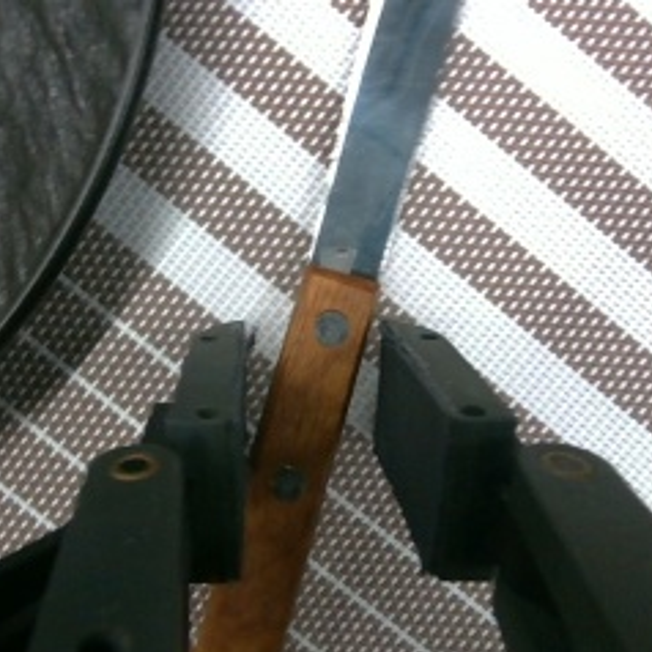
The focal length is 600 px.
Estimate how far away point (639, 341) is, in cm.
11.3
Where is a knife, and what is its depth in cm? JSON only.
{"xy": [308, 401], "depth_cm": 9.1}
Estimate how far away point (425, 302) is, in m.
0.113
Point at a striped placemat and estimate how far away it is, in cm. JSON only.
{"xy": [617, 245], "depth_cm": 11.2}
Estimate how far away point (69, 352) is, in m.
0.114
